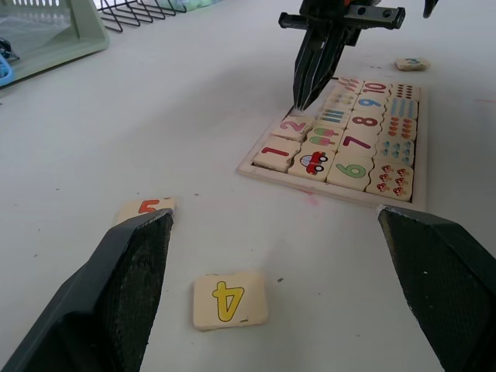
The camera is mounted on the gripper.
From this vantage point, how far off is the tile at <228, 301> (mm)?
145 millimetres
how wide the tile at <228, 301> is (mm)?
35 millimetres
